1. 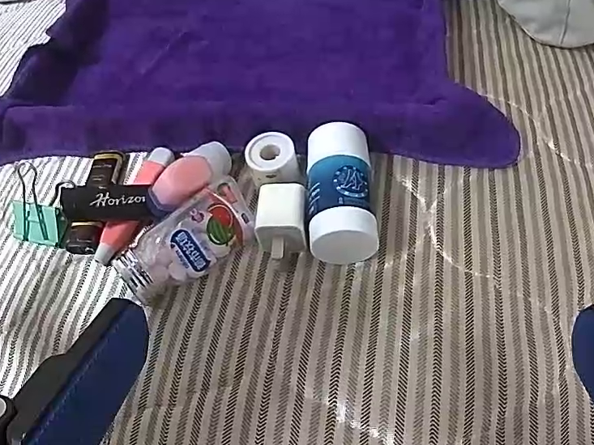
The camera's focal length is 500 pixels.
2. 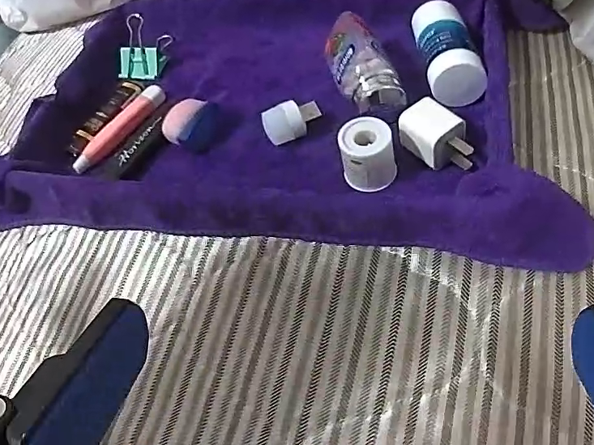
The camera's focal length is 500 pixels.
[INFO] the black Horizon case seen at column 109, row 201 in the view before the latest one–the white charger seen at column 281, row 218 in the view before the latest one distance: 10.6 cm
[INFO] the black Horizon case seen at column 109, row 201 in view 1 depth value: 26.5 cm
